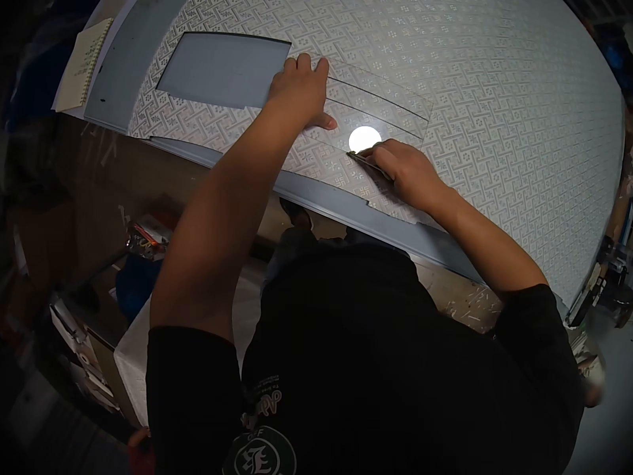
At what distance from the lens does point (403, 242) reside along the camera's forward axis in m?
0.465

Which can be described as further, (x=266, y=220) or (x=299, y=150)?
(x=266, y=220)

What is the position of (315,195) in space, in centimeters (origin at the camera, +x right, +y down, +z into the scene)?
(-0.2, -7.8, 45.0)

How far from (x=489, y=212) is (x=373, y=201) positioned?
272 mm

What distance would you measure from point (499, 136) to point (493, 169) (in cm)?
7.6

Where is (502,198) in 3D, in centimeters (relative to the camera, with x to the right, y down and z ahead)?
(41.2, -8.7, 42.0)

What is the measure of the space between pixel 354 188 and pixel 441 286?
145.3 cm

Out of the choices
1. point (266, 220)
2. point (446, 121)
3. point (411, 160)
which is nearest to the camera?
point (411, 160)

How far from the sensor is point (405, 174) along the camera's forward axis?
12.43 inches

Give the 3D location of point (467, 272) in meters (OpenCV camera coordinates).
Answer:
(0.341, 0.082, 0.472)

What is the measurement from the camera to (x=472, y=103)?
1.187ft

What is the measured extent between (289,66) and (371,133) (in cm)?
136.7

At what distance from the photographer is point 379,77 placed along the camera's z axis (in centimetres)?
35.9

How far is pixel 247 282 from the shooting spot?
4.040 feet

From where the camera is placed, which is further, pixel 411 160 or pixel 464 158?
pixel 464 158

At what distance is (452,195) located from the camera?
1.083 feet

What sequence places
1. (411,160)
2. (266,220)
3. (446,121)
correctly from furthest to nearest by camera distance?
(266,220) → (446,121) → (411,160)

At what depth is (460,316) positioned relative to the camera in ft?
5.121

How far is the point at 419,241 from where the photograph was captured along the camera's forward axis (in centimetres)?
46.4

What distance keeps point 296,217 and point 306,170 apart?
2.969 ft

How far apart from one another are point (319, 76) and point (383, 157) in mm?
158

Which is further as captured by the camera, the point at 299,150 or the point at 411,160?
the point at 299,150

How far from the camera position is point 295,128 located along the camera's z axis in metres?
0.259
